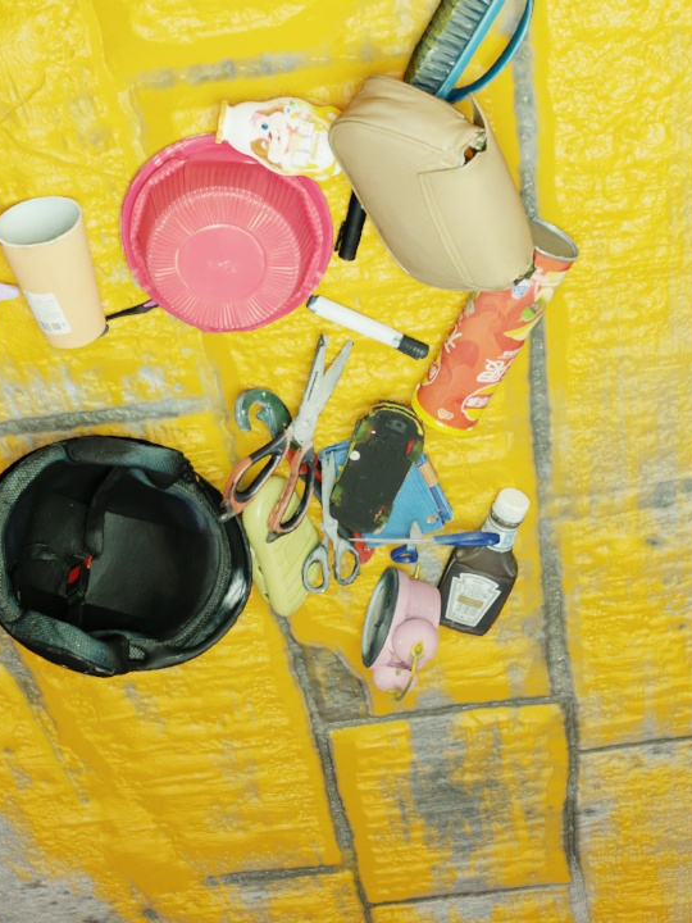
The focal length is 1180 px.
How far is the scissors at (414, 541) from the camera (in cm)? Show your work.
Opposite edges: (351, 541), (501, 538)
Physical size across the view ≈ 16.0 cm
Apparent size = sqrt((501 - 351)^2 + (541 - 538)^2) = 150 px
Depth = focal length * physical size / apparent size = 1180 * 16.0 / 150 = 125.9 cm
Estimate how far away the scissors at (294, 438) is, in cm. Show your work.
Opposite edges: (324, 337), (267, 542)
Physical size across the view ≈ 21.0 cm
Apparent size = sqrt((324 - 267)^2 + (542 - 337)^2) = 213 px
Depth = focal length * physical size / apparent size = 1180 * 21.0 / 213 = 116.3 cm
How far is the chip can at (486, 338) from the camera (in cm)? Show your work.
Opposite edges: (555, 226), (433, 425)
Physical size across the view ≈ 22.2 cm
Apparent size = sqrt((555 - 433)^2 + (425 - 226)^2) = 233 px
Depth = focal length * physical size / apparent size = 1180 * 22.2 / 233 = 112.4 cm
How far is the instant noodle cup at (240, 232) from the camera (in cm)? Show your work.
Opposite edges: (120, 230), (332, 230)
Physical size across the view ≈ 18.9 cm
Apparent size = 332 - 120 = 212 px
Depth = focal length * physical size / apparent size = 1180 * 18.9 / 212 = 105.2 cm
